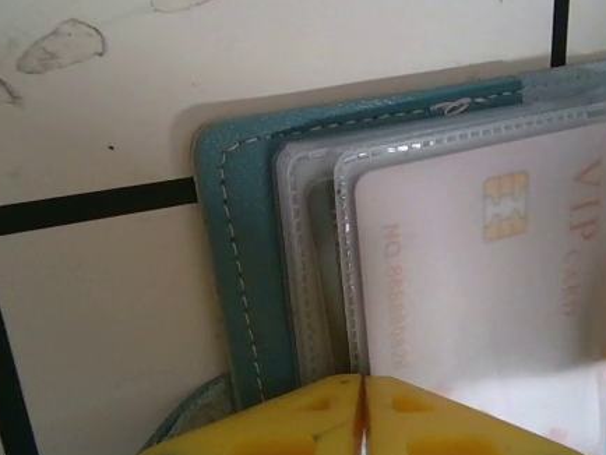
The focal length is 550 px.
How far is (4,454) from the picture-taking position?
8.4 cm

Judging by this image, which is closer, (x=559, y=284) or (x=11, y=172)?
(x=11, y=172)

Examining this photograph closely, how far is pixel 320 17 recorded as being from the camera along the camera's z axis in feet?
0.267

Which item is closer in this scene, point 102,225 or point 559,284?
point 102,225

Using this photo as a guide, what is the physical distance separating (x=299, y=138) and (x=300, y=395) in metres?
0.038

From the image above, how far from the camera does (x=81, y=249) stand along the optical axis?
8.0 cm

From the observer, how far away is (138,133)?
7.7 cm

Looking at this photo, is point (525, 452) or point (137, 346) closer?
point (525, 452)

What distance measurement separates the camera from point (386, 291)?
89 mm

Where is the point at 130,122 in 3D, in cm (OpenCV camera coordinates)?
(-2.3, -1.4, 7.7)

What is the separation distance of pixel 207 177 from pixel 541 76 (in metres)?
0.063

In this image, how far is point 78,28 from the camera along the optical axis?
7.1cm

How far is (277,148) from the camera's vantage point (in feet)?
0.268

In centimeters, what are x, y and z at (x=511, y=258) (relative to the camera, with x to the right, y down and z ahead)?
(3.7, 0.6, 9.6)

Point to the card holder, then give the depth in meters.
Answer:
(242, 254), 0.084 meters

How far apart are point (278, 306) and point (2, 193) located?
41 millimetres

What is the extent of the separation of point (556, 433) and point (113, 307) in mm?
91

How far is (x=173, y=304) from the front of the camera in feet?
0.285

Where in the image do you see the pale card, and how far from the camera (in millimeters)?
(497,282), 96 millimeters
